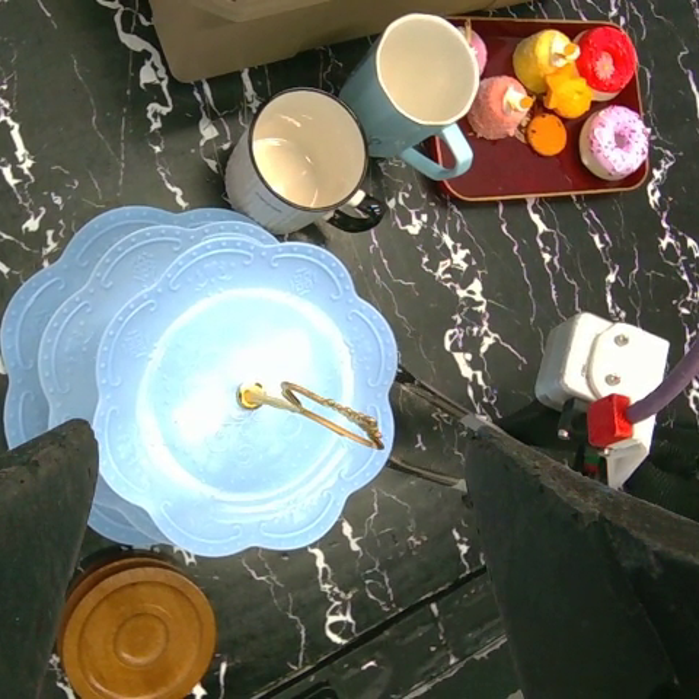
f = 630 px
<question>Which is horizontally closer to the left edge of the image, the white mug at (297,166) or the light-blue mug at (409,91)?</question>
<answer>the white mug</answer>
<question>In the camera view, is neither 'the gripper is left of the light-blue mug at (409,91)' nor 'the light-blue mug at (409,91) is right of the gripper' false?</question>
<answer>yes</answer>
